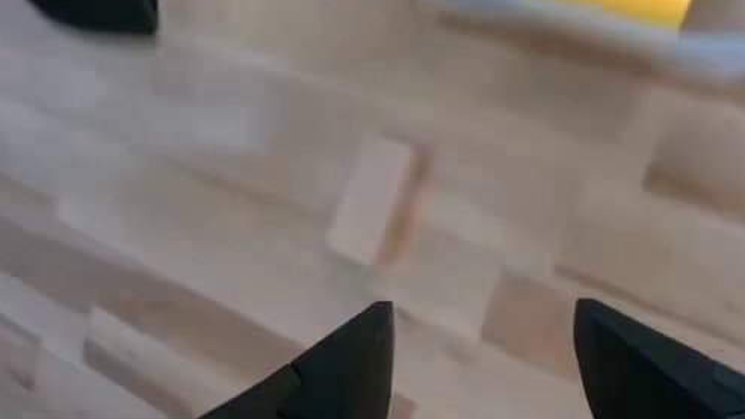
### tcp to the plain wood block seen at x=369, y=201 along the approach axis, how far
131 millimetres

### Tell me which way, left or right, the TCP should go for the plain wood block seen at x=369, y=201.
left

